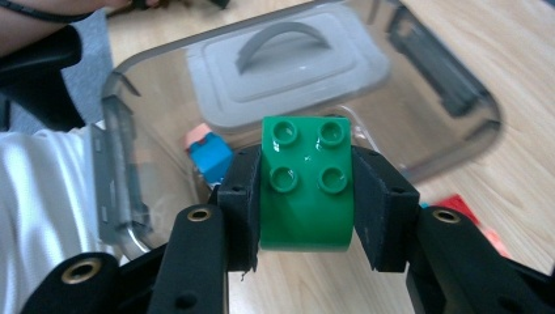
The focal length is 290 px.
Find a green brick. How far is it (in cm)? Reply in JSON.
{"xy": [305, 182], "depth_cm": 10.5}
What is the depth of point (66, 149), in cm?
35.3
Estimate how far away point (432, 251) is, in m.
0.063
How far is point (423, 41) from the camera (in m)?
0.211
